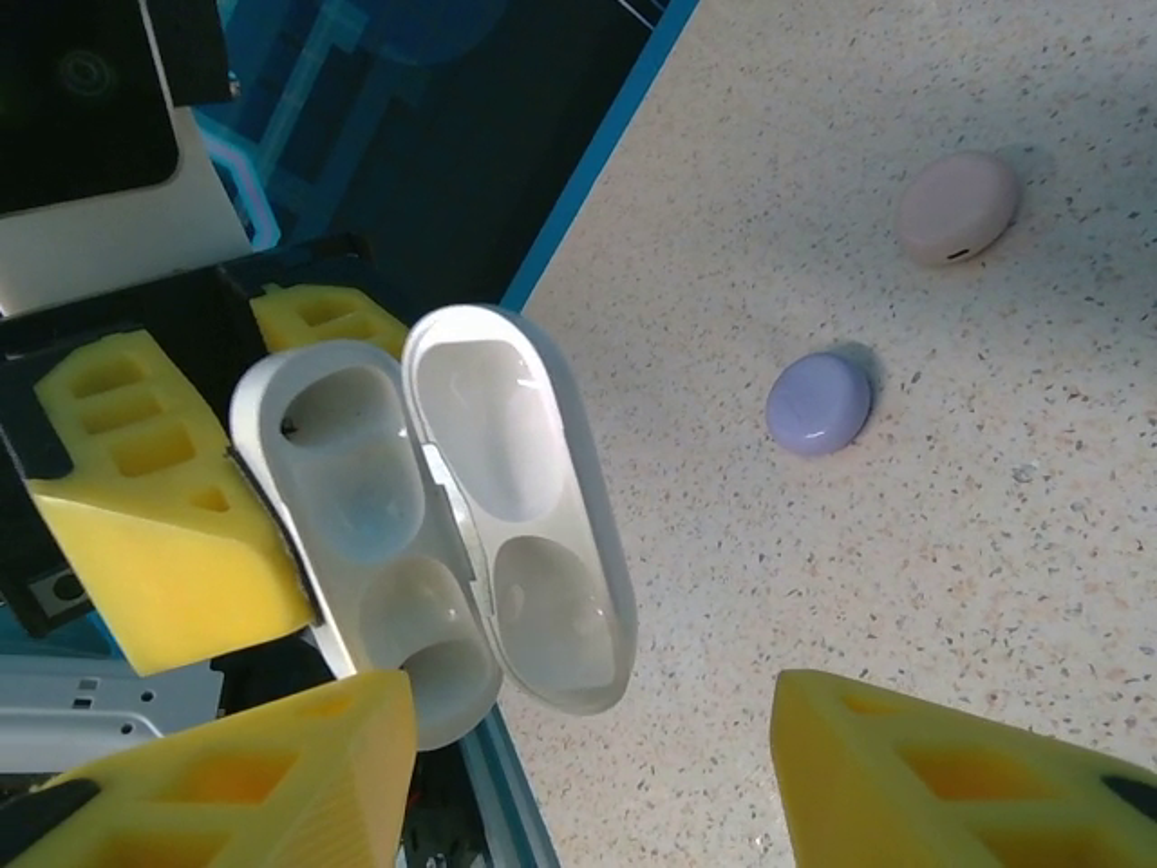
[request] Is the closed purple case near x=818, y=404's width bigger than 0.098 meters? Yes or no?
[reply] No.
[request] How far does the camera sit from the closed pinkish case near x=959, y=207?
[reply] That's 29.1 centimeters.
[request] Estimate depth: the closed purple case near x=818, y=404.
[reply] It's about 31.2 centimeters away.
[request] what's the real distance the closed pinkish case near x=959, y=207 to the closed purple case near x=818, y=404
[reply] The distance is about 9.8 centimeters.
